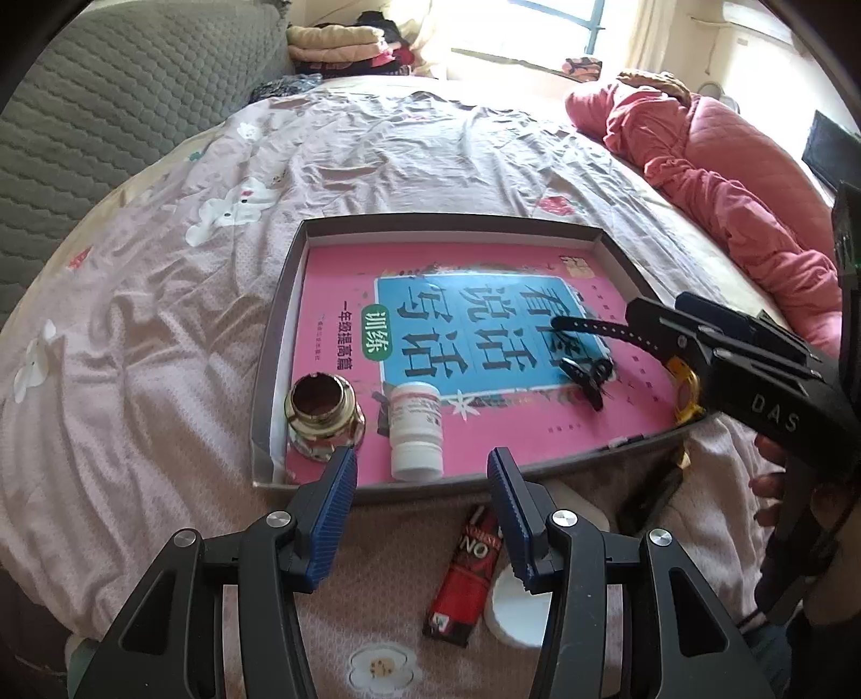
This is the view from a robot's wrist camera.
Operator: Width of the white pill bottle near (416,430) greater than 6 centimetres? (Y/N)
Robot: N
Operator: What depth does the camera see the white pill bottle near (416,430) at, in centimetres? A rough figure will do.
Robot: 16 centimetres
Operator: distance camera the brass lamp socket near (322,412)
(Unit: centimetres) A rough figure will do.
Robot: 15 centimetres
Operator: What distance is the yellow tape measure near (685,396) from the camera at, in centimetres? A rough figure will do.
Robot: 18 centimetres
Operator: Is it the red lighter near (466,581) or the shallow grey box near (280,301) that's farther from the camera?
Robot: The shallow grey box
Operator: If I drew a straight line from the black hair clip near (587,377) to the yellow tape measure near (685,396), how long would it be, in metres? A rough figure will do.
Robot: 0.08 metres
